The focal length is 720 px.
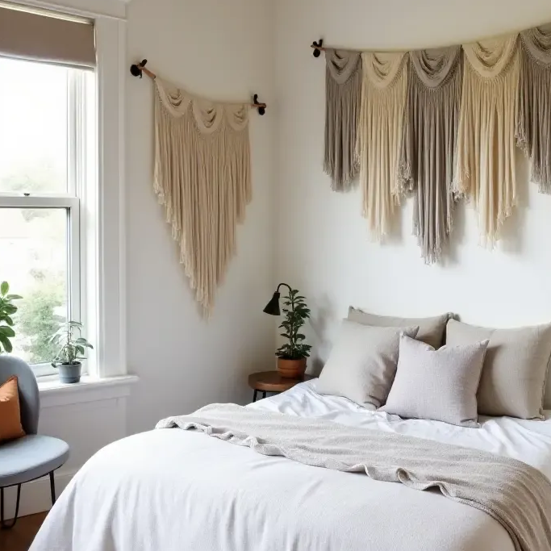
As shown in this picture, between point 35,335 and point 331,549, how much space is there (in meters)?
2.08

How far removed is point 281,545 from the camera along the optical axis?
2.15 meters

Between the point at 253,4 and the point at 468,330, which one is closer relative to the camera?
the point at 468,330

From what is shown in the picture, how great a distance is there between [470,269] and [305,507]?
194 centimetres

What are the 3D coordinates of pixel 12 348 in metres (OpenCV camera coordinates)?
(-1.23, 0.34, 3.38)

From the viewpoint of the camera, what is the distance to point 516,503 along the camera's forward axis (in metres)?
2.25

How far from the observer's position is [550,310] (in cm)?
350

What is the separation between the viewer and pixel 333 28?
4214 millimetres

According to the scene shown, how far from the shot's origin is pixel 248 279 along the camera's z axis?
4390 millimetres

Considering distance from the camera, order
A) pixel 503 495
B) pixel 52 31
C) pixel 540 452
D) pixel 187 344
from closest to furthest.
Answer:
pixel 503 495
pixel 540 452
pixel 52 31
pixel 187 344

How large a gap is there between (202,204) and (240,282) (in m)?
0.56

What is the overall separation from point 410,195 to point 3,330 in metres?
2.18

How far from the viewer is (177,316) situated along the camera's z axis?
4.03m

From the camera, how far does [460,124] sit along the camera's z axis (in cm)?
367

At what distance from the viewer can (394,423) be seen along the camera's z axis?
3167mm

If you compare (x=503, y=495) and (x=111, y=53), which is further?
(x=111, y=53)

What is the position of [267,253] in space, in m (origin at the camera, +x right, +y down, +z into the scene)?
(-0.05, -0.14, 4.51)

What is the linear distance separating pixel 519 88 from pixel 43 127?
2349 mm

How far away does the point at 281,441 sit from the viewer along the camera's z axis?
8.86 ft

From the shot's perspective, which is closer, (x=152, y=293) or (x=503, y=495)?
(x=503, y=495)

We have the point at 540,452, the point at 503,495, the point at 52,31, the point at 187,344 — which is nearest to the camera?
the point at 503,495

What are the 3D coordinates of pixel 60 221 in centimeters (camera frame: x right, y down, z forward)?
(-109, -27, 363)

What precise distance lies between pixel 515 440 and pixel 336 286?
1.61 meters
